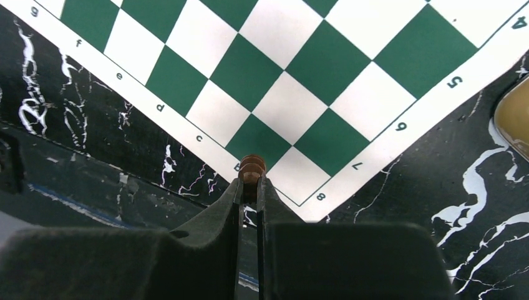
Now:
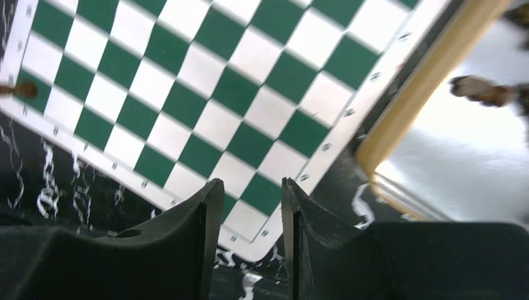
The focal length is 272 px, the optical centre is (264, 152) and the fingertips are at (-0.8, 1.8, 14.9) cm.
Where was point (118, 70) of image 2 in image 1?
out of view
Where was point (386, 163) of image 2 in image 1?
out of view
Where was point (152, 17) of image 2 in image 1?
out of view
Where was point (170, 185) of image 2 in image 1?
[197, 113]
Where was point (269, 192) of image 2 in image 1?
[341, 141]
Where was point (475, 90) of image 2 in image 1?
out of view
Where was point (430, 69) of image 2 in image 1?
out of view
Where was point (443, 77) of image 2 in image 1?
out of view
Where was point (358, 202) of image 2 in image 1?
[470, 175]
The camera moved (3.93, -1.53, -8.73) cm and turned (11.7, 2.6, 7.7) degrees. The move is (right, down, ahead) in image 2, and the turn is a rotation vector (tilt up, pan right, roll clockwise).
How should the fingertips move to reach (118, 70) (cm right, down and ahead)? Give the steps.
In image 1: out of view, so can't triangulate
Depth ≈ 25.9 cm
Right of the camera ≈ -14.1 cm
Down from the camera ≈ -7.9 cm
Offset = (right, down, depth) - fingertips = (-14.1, -7.9, 25.9) - (-0.8, 1.8, 14.9) = (-13.3, -9.7, 11.0) cm
Between the fingers? no
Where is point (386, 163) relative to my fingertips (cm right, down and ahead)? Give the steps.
In image 1: out of view, so can't triangulate
Depth ≈ 24.6 cm
Right of the camera = (x - centre x) · depth / focal length = (386 - 264) · 24.6 / 272 = 11.0 cm
Down from the camera = (y - centre y) · depth / focal length = (163 - 152) · 24.6 / 272 = 1.0 cm
Offset = (right, down, depth) - fingertips = (11.0, 1.0, 24.6) - (-0.8, 1.8, 14.9) = (11.8, -0.8, 9.7) cm
Between the fingers? no
